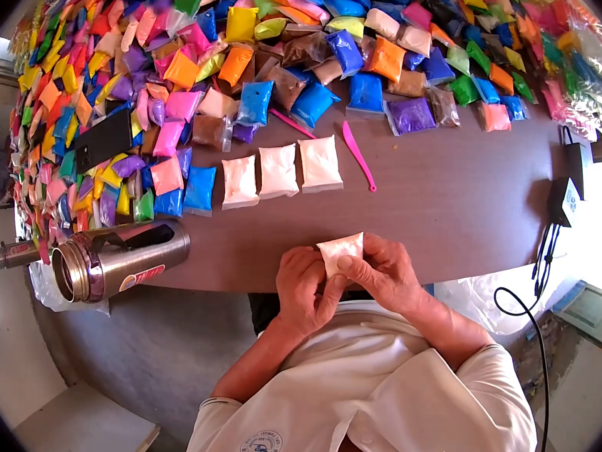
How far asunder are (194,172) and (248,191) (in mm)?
94

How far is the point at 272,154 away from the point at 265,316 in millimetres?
288

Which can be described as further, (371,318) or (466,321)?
(371,318)

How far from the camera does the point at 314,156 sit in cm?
30.3

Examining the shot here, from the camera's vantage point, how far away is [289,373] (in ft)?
0.96

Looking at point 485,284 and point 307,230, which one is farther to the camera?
point 485,284

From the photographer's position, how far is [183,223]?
349mm

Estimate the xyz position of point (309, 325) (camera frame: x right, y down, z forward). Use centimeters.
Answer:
(1.0, 12.6, 28.1)

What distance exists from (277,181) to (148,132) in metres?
0.25

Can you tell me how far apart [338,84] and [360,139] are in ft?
0.30

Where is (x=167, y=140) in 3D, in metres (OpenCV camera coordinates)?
(-0.208, -0.131, 0.307)

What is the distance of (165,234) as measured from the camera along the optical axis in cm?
28.5

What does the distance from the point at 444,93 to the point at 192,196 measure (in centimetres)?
41.7

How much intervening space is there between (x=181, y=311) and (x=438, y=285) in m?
1.23

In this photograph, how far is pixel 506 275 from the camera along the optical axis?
19.72 inches

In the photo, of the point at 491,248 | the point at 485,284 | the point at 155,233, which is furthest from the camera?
the point at 485,284

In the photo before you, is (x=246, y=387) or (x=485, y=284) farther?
(x=485, y=284)

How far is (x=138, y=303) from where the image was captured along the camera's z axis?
1.20 meters

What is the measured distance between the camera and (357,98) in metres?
0.29

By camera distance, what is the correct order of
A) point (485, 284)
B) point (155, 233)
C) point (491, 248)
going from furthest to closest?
point (485, 284), point (491, 248), point (155, 233)

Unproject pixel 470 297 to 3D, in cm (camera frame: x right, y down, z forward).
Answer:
(40.7, 17.5, 44.1)

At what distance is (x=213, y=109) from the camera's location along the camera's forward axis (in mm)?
309

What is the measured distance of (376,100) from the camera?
28.6cm
